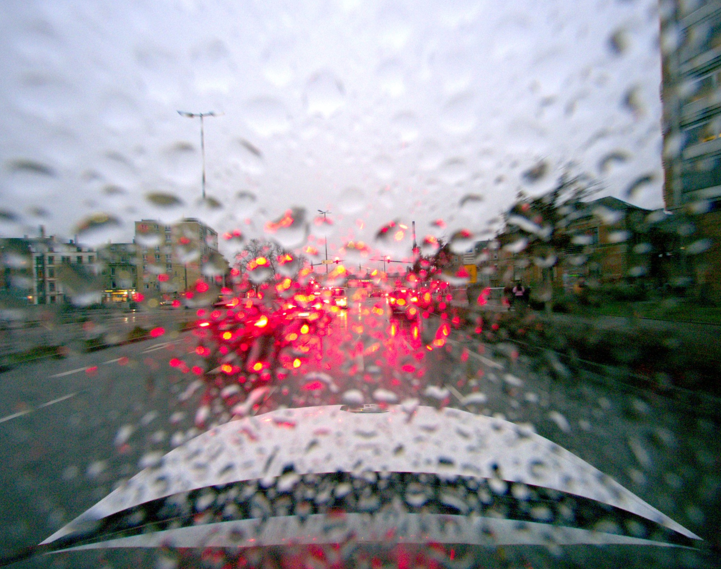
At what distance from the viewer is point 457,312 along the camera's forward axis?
14.6 m

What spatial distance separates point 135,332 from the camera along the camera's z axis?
12.1 m

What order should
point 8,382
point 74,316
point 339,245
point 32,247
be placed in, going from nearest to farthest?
point 8,382
point 74,316
point 339,245
point 32,247

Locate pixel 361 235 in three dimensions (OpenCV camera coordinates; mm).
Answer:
(154, -6363, 39532)

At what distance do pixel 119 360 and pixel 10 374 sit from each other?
1.73 metres

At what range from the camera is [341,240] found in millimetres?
39189

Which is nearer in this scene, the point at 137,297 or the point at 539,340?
the point at 539,340

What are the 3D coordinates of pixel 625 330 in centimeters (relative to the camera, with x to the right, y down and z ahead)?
(535, 93, 592)

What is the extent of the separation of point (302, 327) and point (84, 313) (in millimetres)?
18439

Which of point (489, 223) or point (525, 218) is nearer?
point (525, 218)

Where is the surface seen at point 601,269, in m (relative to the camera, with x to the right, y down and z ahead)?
(33.48, -2.06, 40.96)

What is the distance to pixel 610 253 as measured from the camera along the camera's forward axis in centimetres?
4012

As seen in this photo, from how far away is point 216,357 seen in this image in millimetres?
6441

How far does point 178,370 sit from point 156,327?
9430mm

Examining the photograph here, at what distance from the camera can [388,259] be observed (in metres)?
39.4

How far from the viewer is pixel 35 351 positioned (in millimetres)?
8723

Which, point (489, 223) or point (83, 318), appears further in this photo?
point (83, 318)

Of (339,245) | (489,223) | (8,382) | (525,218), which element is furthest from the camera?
(339,245)

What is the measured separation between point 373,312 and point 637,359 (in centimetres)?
1483

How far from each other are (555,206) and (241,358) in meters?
8.17

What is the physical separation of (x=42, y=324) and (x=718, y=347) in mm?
29671

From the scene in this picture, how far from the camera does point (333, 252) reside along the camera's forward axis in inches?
1550

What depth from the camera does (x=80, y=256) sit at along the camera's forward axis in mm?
77402
